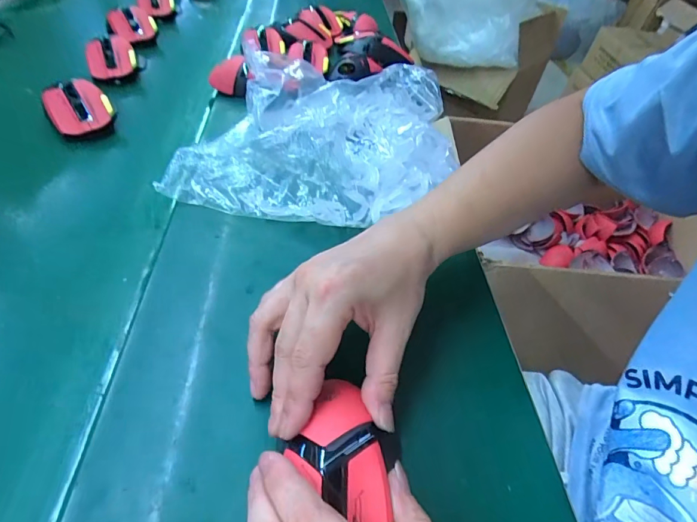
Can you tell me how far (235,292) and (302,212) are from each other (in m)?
0.113

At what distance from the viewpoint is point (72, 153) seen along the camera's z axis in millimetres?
486

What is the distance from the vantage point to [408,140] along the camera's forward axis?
1.592 ft

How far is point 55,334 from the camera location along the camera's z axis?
308 mm

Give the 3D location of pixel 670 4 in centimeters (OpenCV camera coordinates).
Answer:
(158.7, -126.4, 202.3)

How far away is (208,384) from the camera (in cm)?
28.0

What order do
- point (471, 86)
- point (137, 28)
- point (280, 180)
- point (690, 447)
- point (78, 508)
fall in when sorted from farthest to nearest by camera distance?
point (471, 86) → point (137, 28) → point (280, 180) → point (690, 447) → point (78, 508)

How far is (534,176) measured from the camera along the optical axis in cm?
33.8

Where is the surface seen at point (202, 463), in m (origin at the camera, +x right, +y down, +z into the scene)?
(-0.088, 0.122, 0.247)

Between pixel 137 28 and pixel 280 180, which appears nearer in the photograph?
pixel 280 180

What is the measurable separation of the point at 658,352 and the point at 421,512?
0.649 ft

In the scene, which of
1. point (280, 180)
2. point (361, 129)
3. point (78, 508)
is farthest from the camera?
point (361, 129)

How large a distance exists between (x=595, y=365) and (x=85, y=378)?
22.33 inches

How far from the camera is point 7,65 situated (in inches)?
26.88

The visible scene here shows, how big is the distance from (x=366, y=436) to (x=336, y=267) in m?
0.100

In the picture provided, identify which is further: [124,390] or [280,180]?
[280,180]

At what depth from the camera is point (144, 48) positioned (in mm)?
676

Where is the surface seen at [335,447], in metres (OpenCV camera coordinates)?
(-0.007, 0.104, 0.228)

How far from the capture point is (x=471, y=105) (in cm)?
158.8

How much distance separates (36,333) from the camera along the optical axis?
0.308 meters

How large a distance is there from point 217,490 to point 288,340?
0.311 ft

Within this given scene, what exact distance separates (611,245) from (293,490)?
2.647 ft

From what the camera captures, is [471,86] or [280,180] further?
[471,86]
